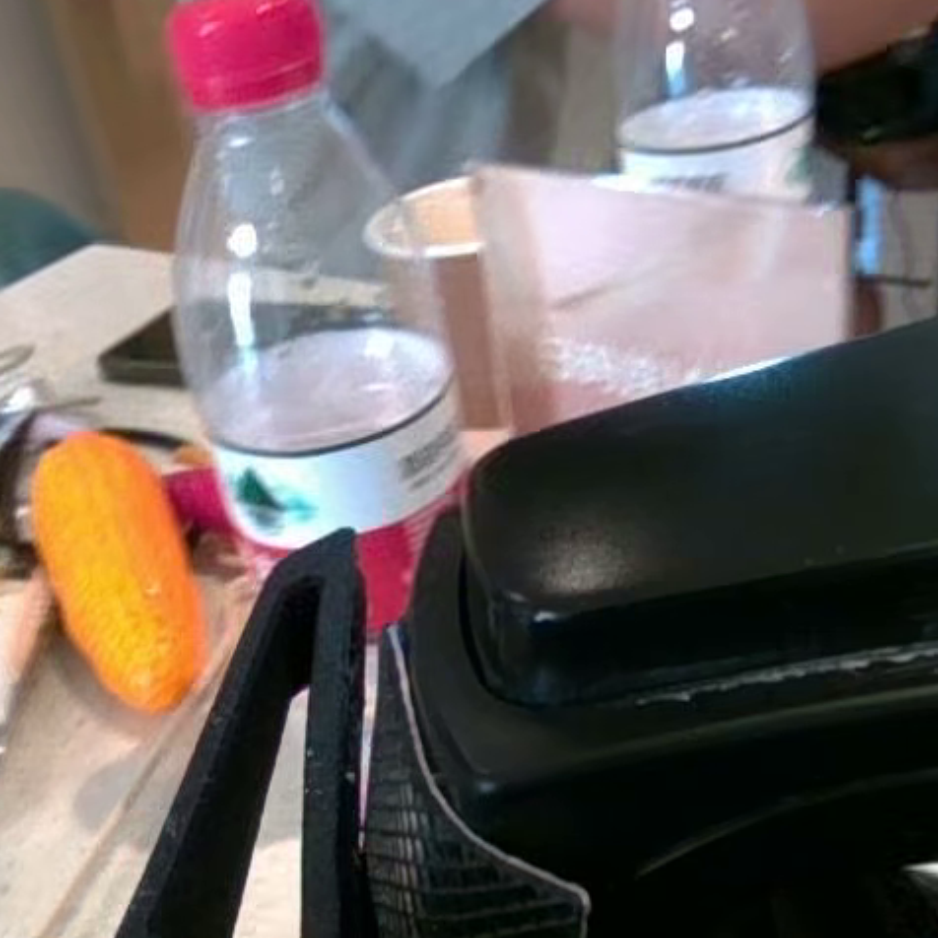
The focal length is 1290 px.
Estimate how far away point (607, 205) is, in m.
0.280
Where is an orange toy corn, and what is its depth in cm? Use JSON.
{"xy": [107, 535], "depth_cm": 43.8}
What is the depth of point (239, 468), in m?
0.306
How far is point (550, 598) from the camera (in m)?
0.078
